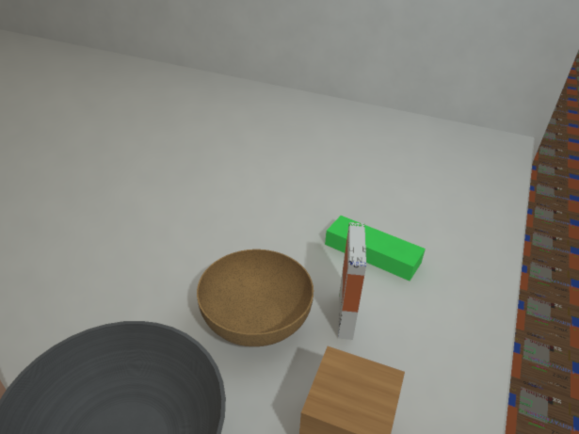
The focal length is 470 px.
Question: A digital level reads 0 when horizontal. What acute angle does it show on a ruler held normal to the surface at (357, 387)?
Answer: Approximately 90°.

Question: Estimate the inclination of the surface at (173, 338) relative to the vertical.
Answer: Approximately 22°.

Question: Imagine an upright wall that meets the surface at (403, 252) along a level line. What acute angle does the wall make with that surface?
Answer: Approximately 90°.

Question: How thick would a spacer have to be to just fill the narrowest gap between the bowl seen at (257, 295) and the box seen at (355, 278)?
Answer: Approximately 2.6 centimeters.

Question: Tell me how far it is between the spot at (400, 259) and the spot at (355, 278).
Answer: Approximately 12.2 centimeters.

